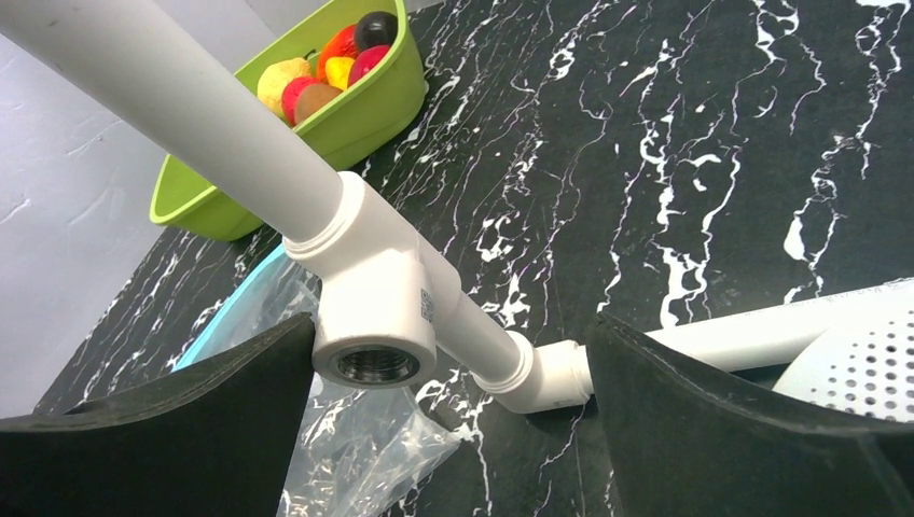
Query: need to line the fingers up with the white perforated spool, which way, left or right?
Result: right
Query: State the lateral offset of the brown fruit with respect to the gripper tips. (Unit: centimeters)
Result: 14.1 left
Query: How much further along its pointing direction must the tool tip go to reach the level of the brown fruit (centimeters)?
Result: 35.5
